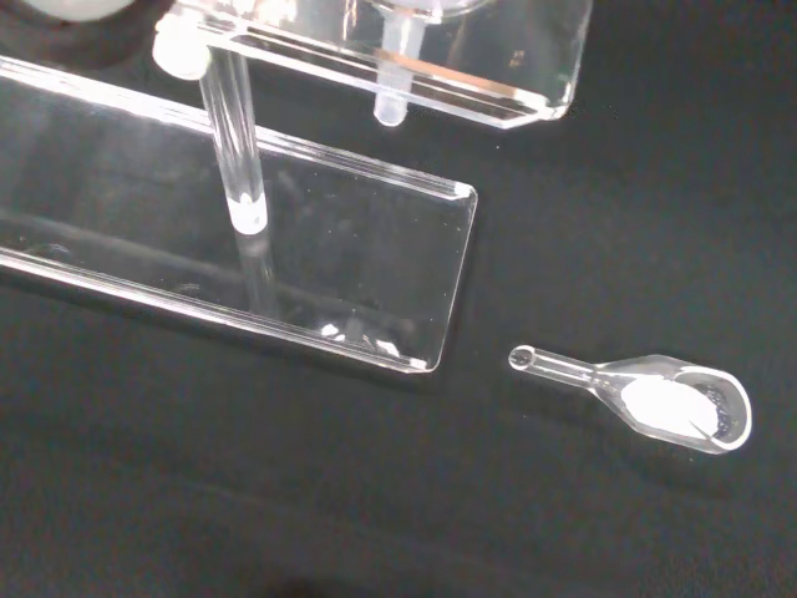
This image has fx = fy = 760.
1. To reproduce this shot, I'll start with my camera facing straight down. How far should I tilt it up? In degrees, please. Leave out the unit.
21
